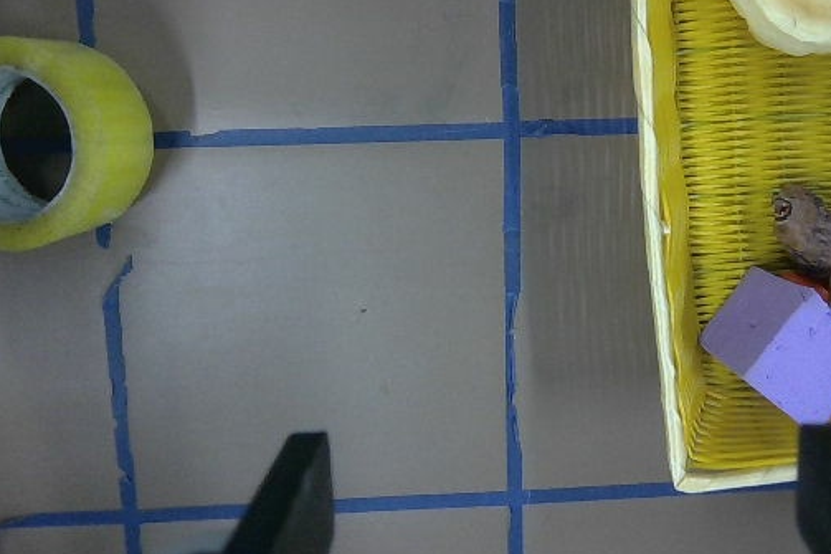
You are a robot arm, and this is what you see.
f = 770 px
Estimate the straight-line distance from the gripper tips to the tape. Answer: approx. 0.331m
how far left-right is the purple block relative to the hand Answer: right 0.131m
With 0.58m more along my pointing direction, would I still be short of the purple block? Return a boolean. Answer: false
